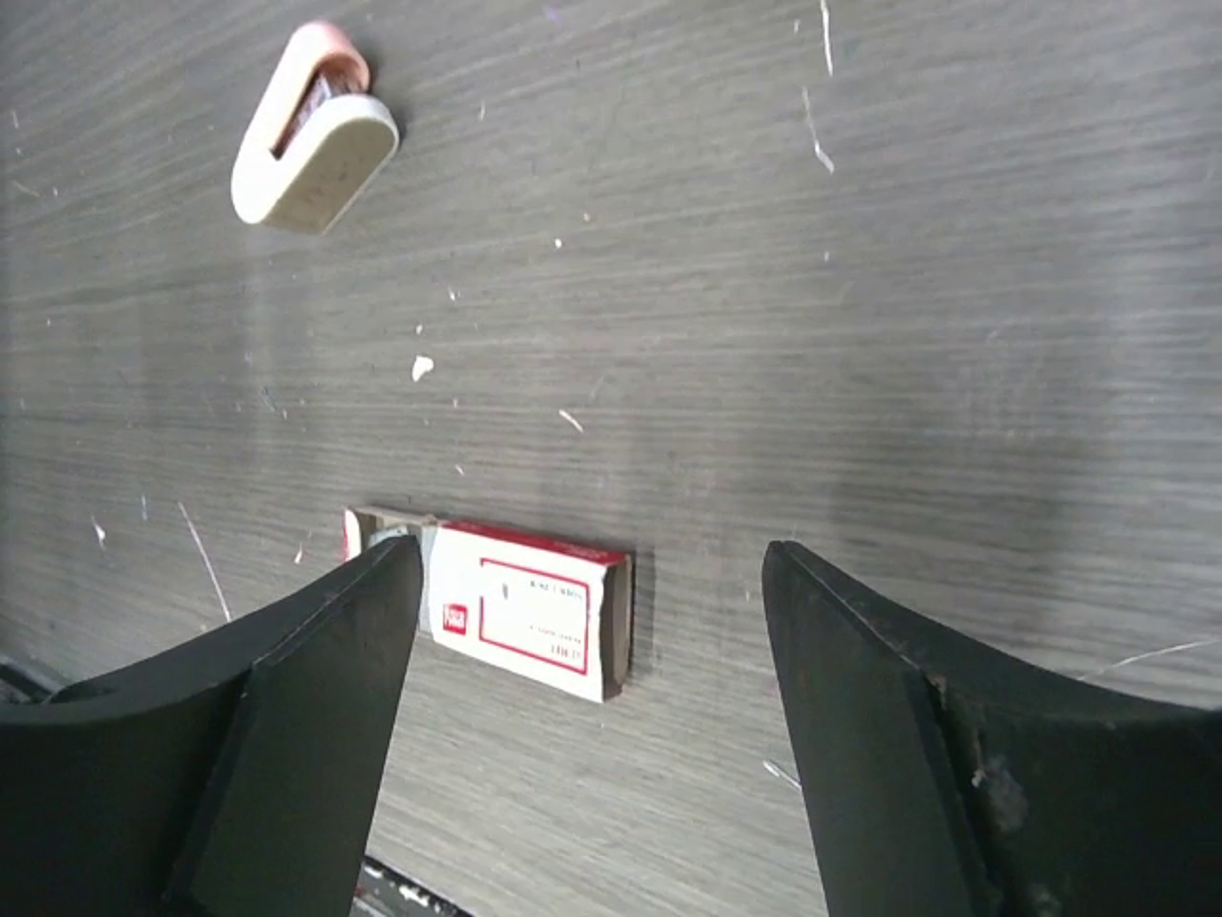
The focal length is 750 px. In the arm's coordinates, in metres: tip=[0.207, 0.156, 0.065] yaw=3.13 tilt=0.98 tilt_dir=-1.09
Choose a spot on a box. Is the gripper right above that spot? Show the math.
Box: pixel (537, 606)
Going straight down, the gripper lands at: (715, 527)
Offset right in the picture ~ -0.052 m
Offset up in the picture ~ -0.025 m
Picture right, in the arm's axes = (cos(yaw), sin(yaw)) = (cos(3.13), sin(3.13)) = (-1.000, 0.012)
Picture up, in the arm's axes = (-sin(yaw), cos(yaw)) = (-0.012, -1.000)
Move = offset right * picture right + offset up * picture up = -0.052 * (-1.000, 0.012) + (-0.025) * (-0.012, -1.000) = (0.052, 0.024) m
Goal = tip + move = (0.207, 0.156) + (0.052, 0.024) = (0.259, 0.180) m
Distance to move = sqrt(0.052**2 + 0.024**2) = 0.057 m
Lined up (within 0.02 m)? 0.057 >= 0.02, so no
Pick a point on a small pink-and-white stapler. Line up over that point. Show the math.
Small pink-and-white stapler: pixel (319, 138)
Going straight down, the gripper lands at: (715, 527)
Offset right in the picture ~ -0.119 m
Offset up in the picture ~ 0.117 m
Picture right, in the arm's axes = (cos(yaw), sin(yaw)) = (cos(3.13), sin(3.13)) = (-1.000, 0.012)
Picture up, in the arm's axes = (-sin(yaw), cos(yaw)) = (-0.012, -1.000)
Move = offset right * picture right + offset up * picture up = -0.119 * (-1.000, 0.012) + 0.117 * (-0.012, -1.000) = (0.118, -0.118) m
Goal = tip + move = (0.207, 0.156) + (0.118, -0.118) = (0.325, 0.038) m
Distance to move = sqrt(0.118**2 + (-0.118)**2) = 0.167 m
Already lined up (within 0.02 m)? 0.167 >= 0.02, so no
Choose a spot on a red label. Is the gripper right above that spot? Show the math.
Red label: pixel (455, 612)
Going straight down, the gripper lands at: (715, 527)
Offset right in the picture ~ -0.085 m
Offset up in the picture ~ -0.031 m
Picture right, in the arm's axes = (cos(yaw), sin(yaw)) = (cos(3.13), sin(3.13)) = (-1.000, 0.012)
Picture up, in the arm's axes = (-sin(yaw), cos(yaw)) = (-0.012, -1.000)
Move = offset right * picture right + offset up * picture up = -0.085 * (-1.000, 0.012) + (-0.031) * (-0.012, -1.000) = (0.085, 0.030) m
Goal = tip + move = (0.207, 0.156) + (0.085, 0.030) = (0.292, 0.186) m
Distance to move = sqrt(0.085**2 + 0.030**2) = 0.090 m
Lined up (within 0.02 m)? 0.090 >= 0.02, so no
